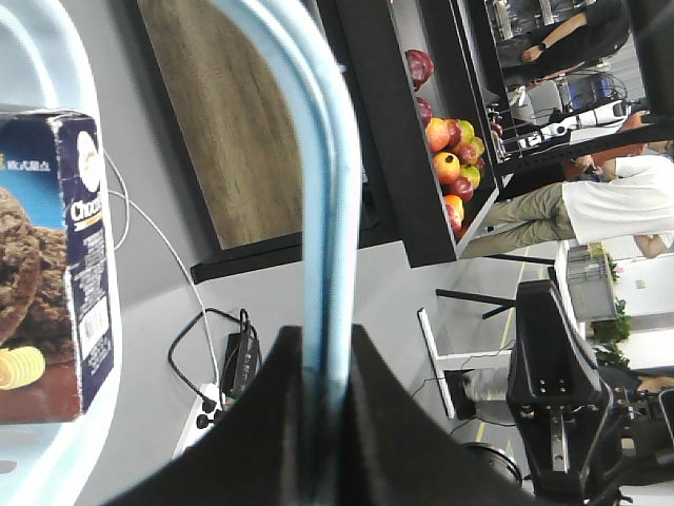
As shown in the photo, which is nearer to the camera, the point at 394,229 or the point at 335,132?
the point at 335,132

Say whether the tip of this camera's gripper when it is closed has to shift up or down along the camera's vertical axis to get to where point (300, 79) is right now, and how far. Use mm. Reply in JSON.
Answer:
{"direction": "up", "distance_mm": 55}

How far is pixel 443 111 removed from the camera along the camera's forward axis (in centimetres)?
152.7

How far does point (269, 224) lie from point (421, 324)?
1821 millimetres

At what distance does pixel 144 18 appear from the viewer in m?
1.294

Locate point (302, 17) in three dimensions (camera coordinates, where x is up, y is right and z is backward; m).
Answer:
(0.035, -0.004, -0.085)

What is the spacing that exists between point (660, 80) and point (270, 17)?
1.741 metres

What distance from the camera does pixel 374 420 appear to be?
78 mm

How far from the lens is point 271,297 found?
172.3cm

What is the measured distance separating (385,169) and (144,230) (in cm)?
64.1

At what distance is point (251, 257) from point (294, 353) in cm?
127.1

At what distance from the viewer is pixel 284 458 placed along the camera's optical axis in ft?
0.223

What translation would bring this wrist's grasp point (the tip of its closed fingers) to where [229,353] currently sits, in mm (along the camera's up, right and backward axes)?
(-324, -276, -1382)

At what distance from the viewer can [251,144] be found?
4.129 feet

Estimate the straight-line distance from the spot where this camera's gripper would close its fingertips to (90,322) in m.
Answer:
0.149

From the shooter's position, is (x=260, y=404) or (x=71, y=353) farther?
(x=71, y=353)

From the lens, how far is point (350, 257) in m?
0.093

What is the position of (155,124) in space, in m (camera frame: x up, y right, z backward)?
(0.281, -0.448, -1.381)

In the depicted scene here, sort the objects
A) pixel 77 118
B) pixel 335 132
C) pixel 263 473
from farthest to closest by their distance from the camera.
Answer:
pixel 77 118 > pixel 335 132 > pixel 263 473

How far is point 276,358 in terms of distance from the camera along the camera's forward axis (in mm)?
96

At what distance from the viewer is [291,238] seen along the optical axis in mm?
1294

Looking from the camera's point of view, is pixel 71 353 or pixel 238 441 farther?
pixel 71 353

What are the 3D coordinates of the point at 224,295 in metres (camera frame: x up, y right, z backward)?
(-0.191, -0.294, -1.536)

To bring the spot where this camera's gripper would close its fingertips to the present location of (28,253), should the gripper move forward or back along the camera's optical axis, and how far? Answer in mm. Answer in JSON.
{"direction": "forward", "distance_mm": 80}

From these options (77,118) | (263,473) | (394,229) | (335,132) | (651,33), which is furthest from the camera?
(651,33)

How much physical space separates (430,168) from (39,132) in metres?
0.901

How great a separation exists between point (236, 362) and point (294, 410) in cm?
145.7
